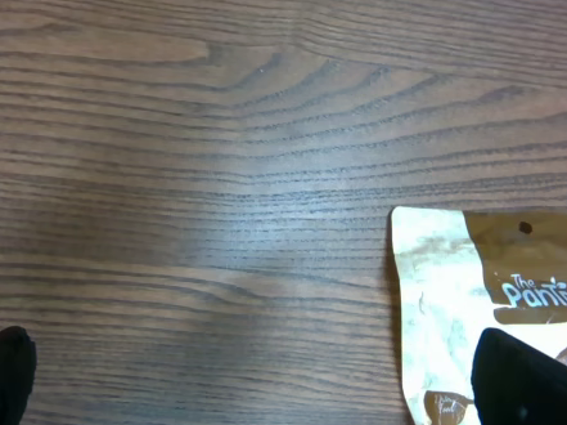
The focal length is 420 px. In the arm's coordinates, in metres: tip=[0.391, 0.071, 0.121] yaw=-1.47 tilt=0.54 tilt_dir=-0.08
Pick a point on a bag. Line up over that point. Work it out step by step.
Bag: at (545, 277)
Spot straight below the gripper: (221, 285)
Error right in the picture ≈ 0.176 m
Error up in the picture ≈ 0.004 m
Picture right, in the arm's axes = (cos(yaw), sin(yaw)) = (cos(-1.47), sin(-1.47)) = (0.101, -0.995)
Picture up, in the arm's axes = (-sin(yaw), cos(yaw)) = (0.995, 0.101)
Move = error right × picture right + error up × picture up = 0.176 × (0.101, -0.995) + 0.004 × (0.995, 0.101) = (0.022, -0.175) m
New position = tip + move = (0.391, 0.071) + (0.022, -0.175) = (0.413, -0.104) m
Distance to move = √(0.022² + (-0.175)²) = 0.176 m
Lined up before moving (within 0.02 m)? 0.176 ≥ 0.02, so no
